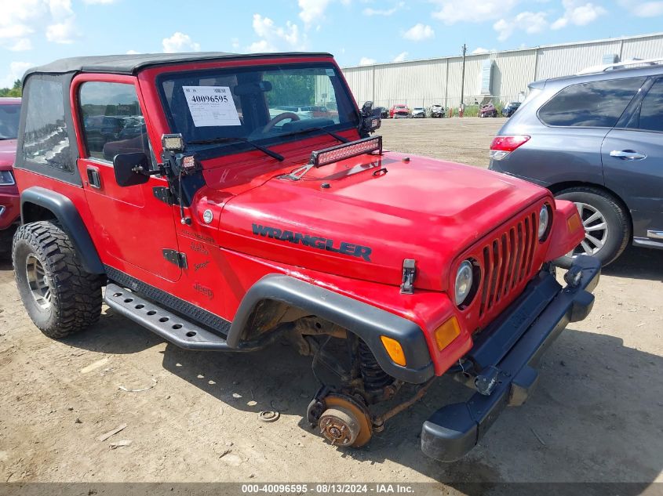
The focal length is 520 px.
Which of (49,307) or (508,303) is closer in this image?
(508,303)

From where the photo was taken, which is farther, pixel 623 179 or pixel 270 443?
pixel 623 179

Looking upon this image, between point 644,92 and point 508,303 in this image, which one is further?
point 644,92

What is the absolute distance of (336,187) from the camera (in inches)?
112

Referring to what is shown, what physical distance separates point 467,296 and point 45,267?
3133mm

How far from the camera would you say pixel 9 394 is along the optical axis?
3496 mm

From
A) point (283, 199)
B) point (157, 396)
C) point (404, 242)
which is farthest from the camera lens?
point (157, 396)

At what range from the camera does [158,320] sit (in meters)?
3.29

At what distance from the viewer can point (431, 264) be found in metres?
2.22

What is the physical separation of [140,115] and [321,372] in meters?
1.83

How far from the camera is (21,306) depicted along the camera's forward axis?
16.1 ft

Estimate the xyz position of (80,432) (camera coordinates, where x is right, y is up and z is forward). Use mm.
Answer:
(-1486, -1096, 3100)

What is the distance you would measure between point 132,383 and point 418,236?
2369 millimetres

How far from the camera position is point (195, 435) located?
119 inches

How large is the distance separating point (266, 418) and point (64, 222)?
207 centimetres

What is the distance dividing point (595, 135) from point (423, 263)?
11.9 feet

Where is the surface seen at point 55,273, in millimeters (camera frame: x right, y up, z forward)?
(-2037, -191, 3863)

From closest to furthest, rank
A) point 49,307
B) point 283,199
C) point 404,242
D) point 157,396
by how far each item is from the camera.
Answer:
point 404,242
point 283,199
point 157,396
point 49,307

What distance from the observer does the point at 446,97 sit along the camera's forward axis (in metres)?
54.4

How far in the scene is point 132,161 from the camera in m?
2.84

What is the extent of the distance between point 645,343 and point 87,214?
4.18 metres

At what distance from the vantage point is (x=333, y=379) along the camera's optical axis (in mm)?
2797

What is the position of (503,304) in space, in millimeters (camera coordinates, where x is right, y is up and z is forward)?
(916, -301, 2791)
